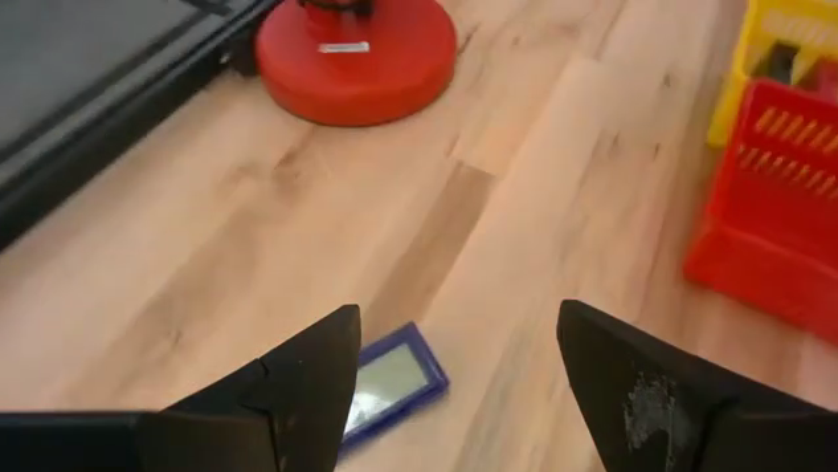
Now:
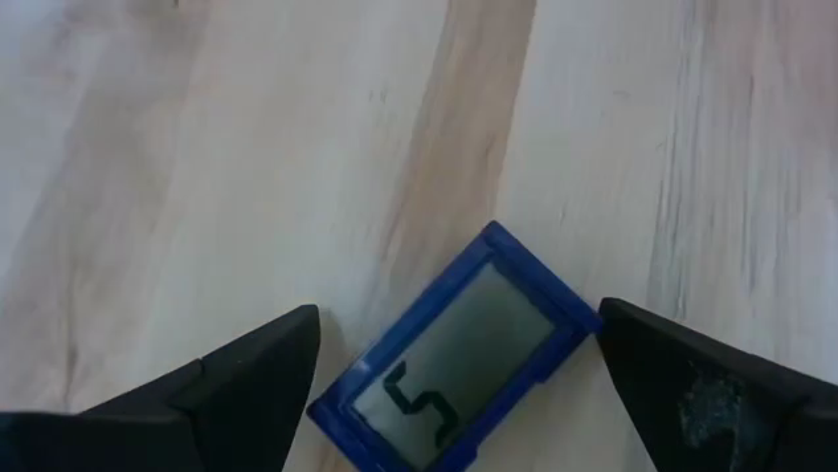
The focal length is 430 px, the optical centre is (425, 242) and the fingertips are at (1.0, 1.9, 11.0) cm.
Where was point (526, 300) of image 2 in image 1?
[417, 366]
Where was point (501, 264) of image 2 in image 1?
[410, 345]
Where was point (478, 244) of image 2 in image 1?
[400, 331]
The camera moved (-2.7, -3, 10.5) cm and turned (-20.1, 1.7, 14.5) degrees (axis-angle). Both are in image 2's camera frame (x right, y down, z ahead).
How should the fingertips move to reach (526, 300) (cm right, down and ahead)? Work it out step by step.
Same point in image 1: (417, 366)
Lens distortion: small
Without the rotation = (417, 366) rotated by (20.1, -1.7, -14.5) degrees = (416, 213)
Parallax in x = 416 − 526 = -110 px
Pixels from centre = 416 − 425 = -9 px
Depth = (focal length × move right − pixels from centre × move ahead) / parallax = (430 × (-2.7) − (-9) × 10.5) / (-110) = (-1161 − (-94.5)) / (-110) = -1066.5 / (-110) = 9.7 cm
Right of the camera = (x − centre x) × depth / focal length = (526 − 425) × 9.7 / 430 = 2.3 cm
Down from the camera = (y − centre y) × depth / focal length = (300 − 242) × 9.7 / 430 = 1.3 cm
Offset = (right, down, depth) − fingertips = (2.3, 1.3, 9.7) − (1.0, 1.9, 11.0) = (1.3, -0.6, -1.3) cm
If I closed now, would that point be between the fingertips? yes
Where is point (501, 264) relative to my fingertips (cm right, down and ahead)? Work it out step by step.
Same point in image 1: (410, 345)
Lens distortion: small
Without the rotation = (410, 345) rotated by (20.1, -1.7, -14.5) degrees = (405, 196)
Parallax in x = 405 − 501 = -96 px
Pixels from centre = 405 − 425 = -20 px
Depth = (focal length × move right − pixels from centre × move ahead) / parallax = (430 × (-2.7) − (-20) × 10.5) / (-96) = (-1161 − (-210)) / (-96) = -951 / (-96) = 9.9 cm
Right of the camera = (x − centre x) × depth / focal length = (501 − 425) × 9.9 / 430 = 1.7 cm
Down from the camera = (y − centre y) × depth / focal length = (264 − 242) × 9.9 / 430 = 0.5 cm
Offset = (right, down, depth) − fingertips = (1.7, 0.5, 9.9) − (1.0, 1.9, 11.0) = (0.7, -1.4, -1.1) cm
If I closed now, would that point be between the fingertips? maybe
